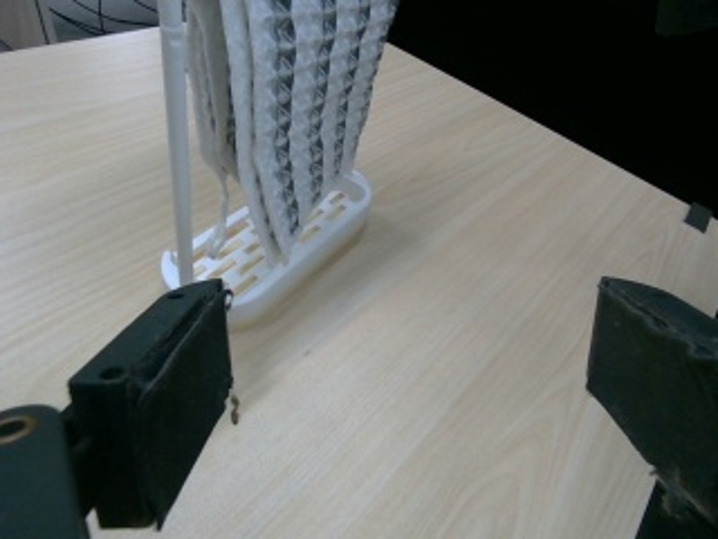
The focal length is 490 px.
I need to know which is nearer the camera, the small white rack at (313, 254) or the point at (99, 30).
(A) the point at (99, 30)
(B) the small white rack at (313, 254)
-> (B) the small white rack at (313, 254)
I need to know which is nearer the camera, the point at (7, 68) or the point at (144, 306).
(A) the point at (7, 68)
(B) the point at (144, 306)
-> (B) the point at (144, 306)
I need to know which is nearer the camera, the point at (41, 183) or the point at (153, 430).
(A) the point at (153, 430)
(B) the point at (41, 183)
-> (A) the point at (153, 430)
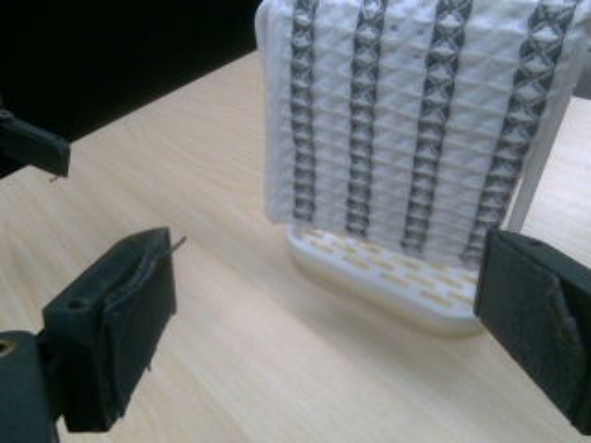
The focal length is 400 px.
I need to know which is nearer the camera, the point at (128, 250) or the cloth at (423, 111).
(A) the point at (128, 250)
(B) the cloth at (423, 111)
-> (A) the point at (128, 250)
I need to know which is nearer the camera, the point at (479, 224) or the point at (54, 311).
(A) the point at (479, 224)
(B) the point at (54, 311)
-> (B) the point at (54, 311)
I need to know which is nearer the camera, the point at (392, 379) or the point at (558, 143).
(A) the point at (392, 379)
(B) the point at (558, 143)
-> (A) the point at (392, 379)
